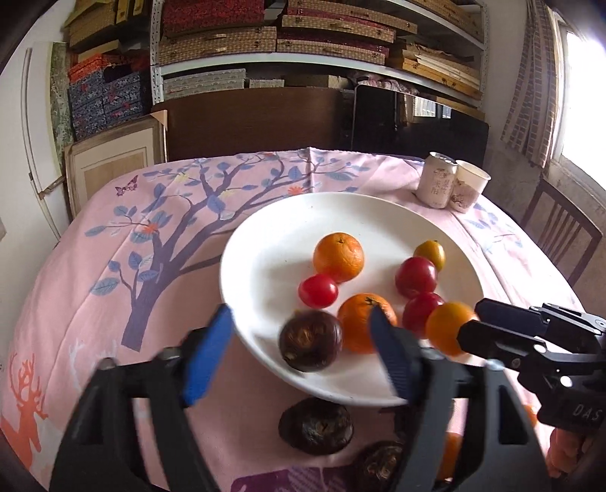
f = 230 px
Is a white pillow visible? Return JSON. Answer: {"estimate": false}
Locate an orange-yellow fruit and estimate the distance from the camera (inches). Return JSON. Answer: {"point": [451, 327], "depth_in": 4.3}
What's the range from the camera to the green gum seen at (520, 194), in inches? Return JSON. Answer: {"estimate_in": null}
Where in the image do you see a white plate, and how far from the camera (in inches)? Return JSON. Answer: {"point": [265, 261], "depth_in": 9.0}
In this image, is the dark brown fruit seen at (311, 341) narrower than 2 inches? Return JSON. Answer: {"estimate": true}
